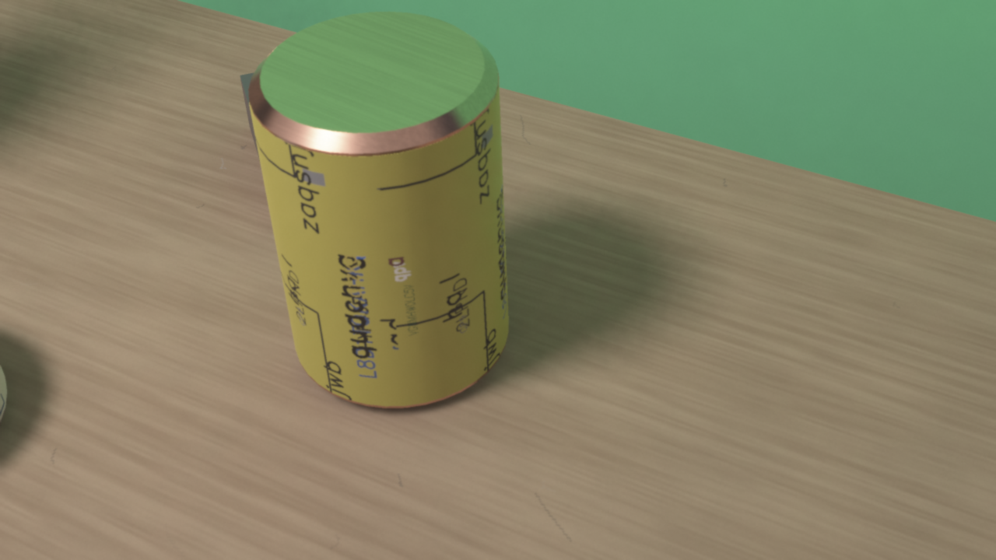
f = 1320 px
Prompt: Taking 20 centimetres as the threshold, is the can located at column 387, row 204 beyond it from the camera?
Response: yep

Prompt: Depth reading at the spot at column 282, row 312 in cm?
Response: 47.3

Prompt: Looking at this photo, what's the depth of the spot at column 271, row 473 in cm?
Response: 41.6

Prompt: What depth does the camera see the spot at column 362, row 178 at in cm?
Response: 36.8

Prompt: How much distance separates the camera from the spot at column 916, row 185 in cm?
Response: 61.4

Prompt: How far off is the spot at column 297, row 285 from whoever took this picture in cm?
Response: 41.2

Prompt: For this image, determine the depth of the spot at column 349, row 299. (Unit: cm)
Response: 40.0

